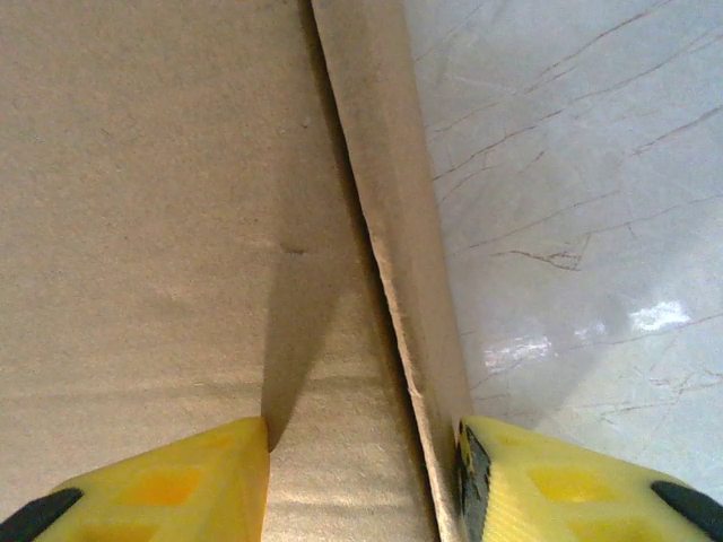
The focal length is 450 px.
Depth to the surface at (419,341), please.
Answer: 9.8 cm
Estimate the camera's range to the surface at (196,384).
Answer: 12.2 cm
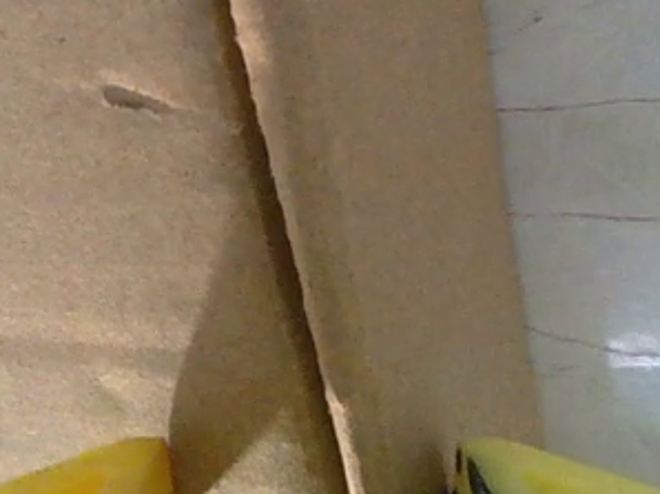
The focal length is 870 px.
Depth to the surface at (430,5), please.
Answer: 10.7 cm
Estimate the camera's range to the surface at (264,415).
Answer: 10.2 cm
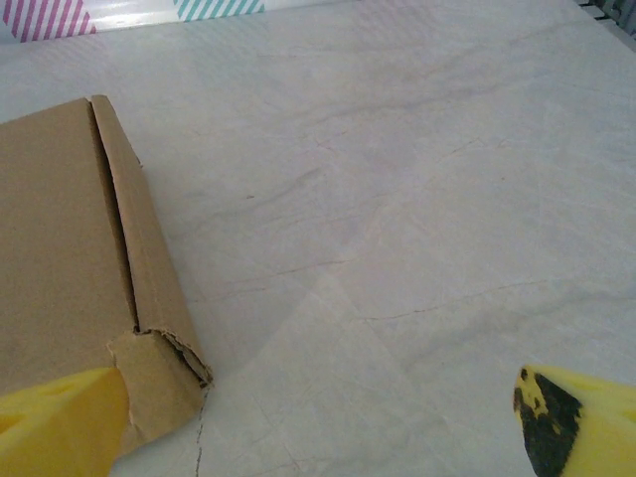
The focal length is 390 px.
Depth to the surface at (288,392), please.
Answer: 15.7 cm
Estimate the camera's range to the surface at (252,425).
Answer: 15.0 cm
